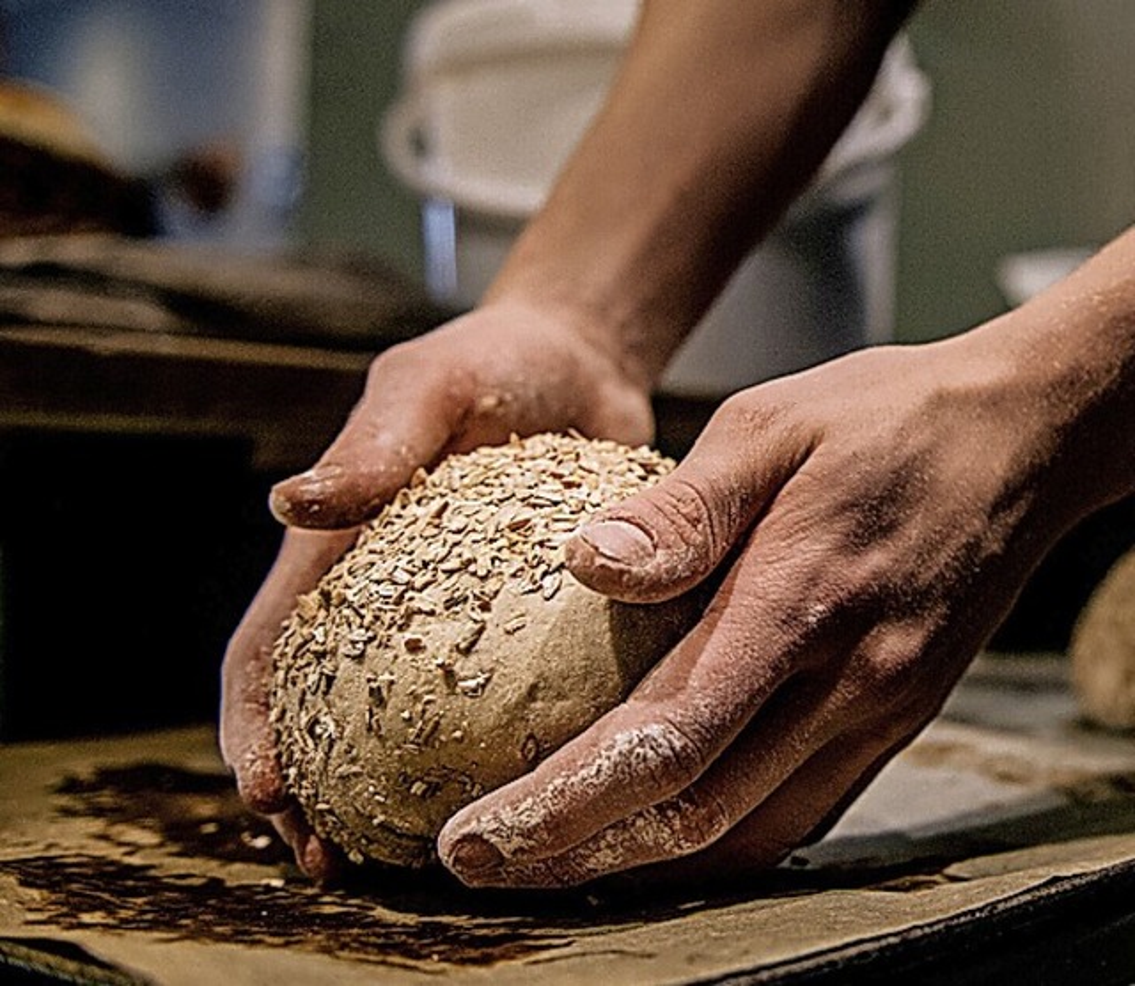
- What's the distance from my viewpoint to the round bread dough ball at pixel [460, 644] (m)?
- Estimated at 0.652 m.
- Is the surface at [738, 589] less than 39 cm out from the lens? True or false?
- False
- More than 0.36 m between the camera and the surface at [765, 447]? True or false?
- True
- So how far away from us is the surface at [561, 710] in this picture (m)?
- 0.643 m.
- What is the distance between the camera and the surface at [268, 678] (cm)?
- Depth: 71.7 cm.
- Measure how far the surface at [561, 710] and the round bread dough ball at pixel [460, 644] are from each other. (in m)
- approx 0.033 m
